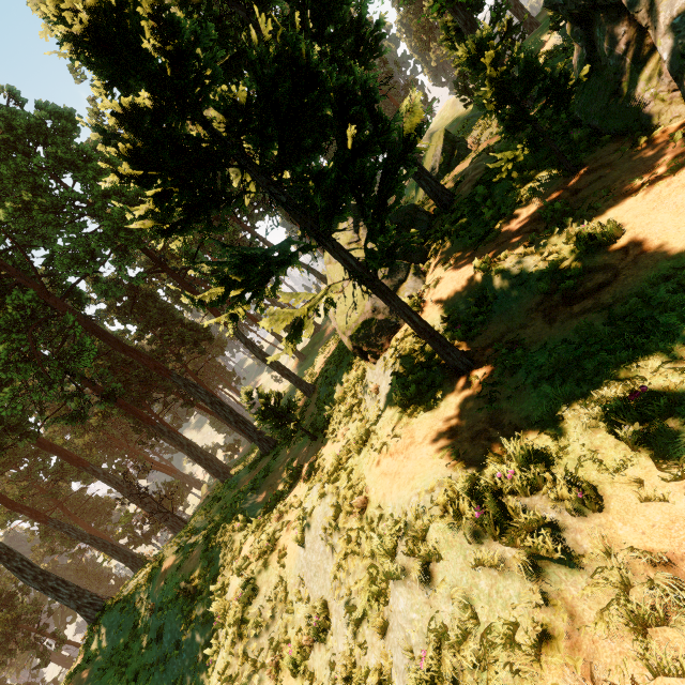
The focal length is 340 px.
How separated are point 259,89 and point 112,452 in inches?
2777

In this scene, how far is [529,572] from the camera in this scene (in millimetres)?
2877

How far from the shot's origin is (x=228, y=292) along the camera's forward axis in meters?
5.35

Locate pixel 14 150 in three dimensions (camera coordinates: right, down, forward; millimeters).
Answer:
(-15834, -9273, 16531)

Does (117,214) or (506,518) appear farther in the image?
(117,214)

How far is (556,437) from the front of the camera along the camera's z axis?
4.25 meters

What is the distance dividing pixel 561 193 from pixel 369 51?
923cm

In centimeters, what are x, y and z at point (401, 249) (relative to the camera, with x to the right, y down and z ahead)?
(193, -301, 1112)

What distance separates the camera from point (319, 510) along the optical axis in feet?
26.3

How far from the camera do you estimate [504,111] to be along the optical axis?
799 centimetres

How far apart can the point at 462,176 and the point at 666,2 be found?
24.4 ft

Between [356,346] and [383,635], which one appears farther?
[356,346]

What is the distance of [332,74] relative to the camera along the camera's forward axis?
400 cm

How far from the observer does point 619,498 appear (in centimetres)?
323

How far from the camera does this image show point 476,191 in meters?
10.3

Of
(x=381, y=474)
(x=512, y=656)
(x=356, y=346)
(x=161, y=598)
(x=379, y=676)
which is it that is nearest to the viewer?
(x=512, y=656)

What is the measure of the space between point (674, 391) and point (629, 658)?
251cm

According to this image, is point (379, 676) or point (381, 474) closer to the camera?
point (379, 676)

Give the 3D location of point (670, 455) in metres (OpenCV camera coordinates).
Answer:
(3.01, 1.04, 3.14)

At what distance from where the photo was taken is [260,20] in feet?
16.1

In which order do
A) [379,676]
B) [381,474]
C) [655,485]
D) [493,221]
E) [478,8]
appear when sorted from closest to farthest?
[655,485], [379,676], [381,474], [493,221], [478,8]

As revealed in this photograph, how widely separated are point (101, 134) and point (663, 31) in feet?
29.1

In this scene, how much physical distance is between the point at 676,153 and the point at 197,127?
793 cm
